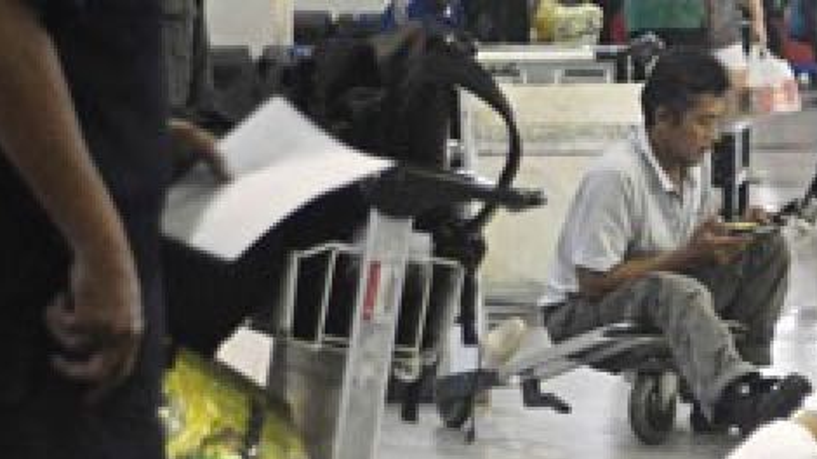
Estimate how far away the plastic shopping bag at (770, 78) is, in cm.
3405.8
